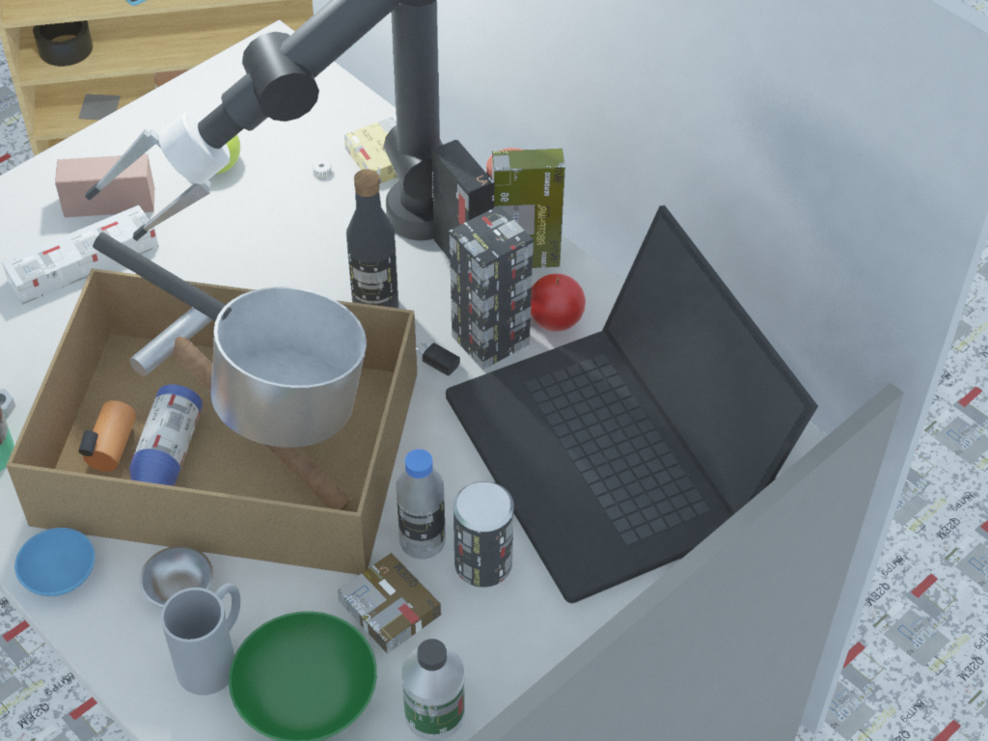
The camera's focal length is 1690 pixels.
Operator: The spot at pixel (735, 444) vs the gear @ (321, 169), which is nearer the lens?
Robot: The spot at pixel (735, 444).
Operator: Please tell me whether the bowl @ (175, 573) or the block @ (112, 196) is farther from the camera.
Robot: The block.
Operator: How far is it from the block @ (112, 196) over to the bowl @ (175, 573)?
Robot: 0.59 m.
